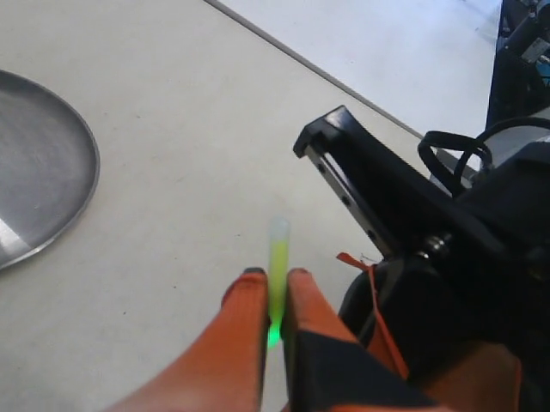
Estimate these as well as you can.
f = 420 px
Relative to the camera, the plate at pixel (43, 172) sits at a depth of 42.4 centimeters.
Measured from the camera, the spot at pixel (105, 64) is 56.1 centimeters away.
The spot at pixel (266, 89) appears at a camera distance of 65.8 centimeters.
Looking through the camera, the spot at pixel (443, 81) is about 86.1 centimeters away.
